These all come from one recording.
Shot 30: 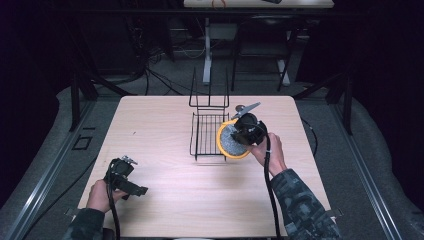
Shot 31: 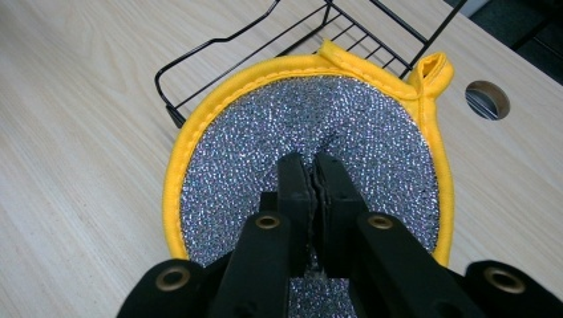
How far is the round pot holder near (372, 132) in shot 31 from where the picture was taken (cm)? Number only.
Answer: 11.7
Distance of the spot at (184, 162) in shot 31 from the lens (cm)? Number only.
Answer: 12.0
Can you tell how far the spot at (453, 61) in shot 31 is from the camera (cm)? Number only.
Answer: 32.1
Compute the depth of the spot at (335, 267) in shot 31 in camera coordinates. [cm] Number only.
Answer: 7.9
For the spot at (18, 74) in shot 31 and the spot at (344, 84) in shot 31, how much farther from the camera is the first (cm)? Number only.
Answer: 15.5
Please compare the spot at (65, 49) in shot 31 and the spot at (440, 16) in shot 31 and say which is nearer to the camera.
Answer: spot at (65, 49) in shot 31
